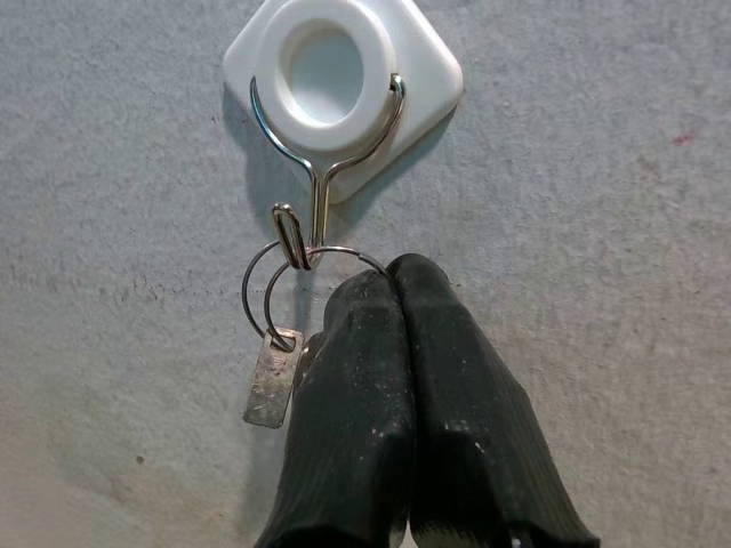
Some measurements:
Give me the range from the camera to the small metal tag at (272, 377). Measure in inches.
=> about 4.2 in
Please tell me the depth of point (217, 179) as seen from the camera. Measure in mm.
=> about 124 mm
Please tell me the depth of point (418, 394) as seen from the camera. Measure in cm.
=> about 6.2 cm
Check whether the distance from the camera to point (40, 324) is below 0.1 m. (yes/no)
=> no
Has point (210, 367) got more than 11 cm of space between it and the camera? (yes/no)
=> yes
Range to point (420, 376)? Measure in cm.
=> about 6.3 cm
